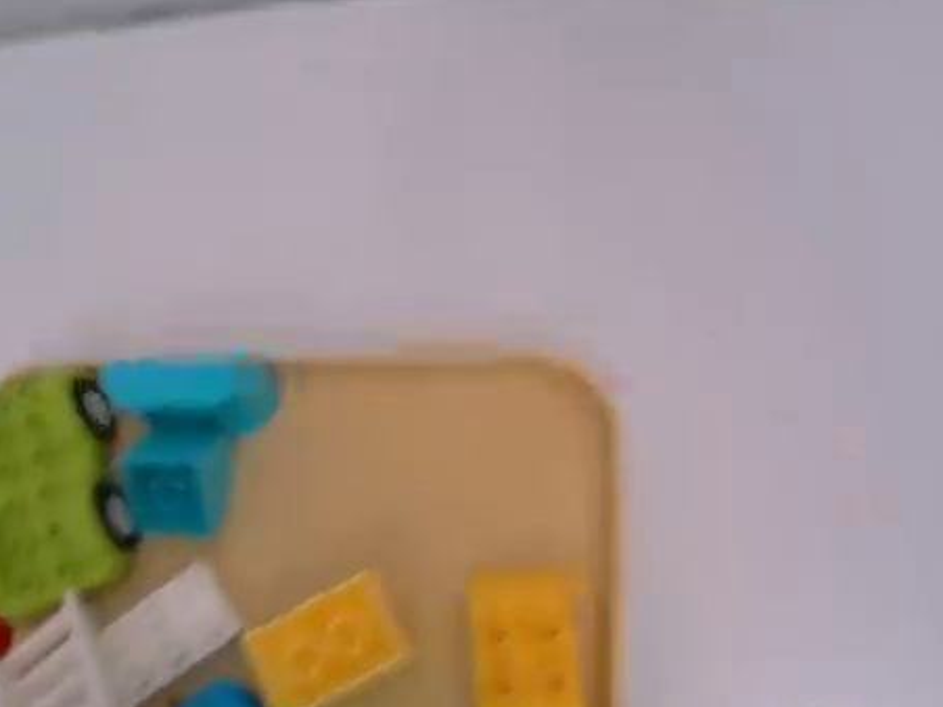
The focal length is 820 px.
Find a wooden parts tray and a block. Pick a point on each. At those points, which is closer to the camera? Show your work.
Wooden parts tray: pixel (421, 471), depth ≈ 30.8 cm
Block: pixel (333, 643), depth ≈ 27.4 cm
Compare the depths: 27.4 < 30.8
Closer: block
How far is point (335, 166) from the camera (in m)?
0.362
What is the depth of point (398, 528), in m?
0.303
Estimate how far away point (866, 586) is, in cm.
26.3
